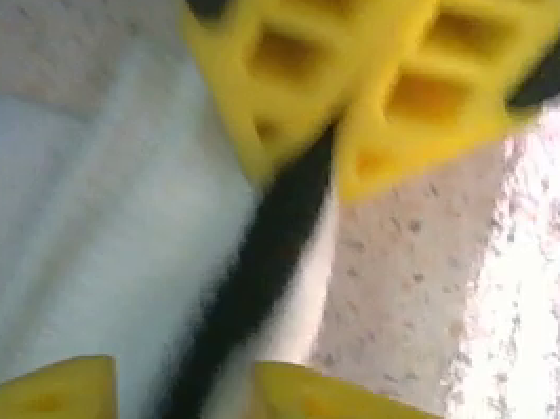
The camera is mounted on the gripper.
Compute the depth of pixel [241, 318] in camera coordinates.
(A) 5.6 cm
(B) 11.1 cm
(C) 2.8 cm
(B) 11.1 cm
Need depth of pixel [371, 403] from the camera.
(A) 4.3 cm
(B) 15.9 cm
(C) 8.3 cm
(C) 8.3 cm
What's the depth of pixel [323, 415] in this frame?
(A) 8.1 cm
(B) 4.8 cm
(A) 8.1 cm
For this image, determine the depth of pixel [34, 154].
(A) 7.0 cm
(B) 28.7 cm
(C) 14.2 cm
(C) 14.2 cm
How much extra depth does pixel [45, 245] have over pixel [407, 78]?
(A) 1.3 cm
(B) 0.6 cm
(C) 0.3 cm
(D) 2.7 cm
(D) 2.7 cm
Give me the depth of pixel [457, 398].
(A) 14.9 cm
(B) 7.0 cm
(A) 14.9 cm
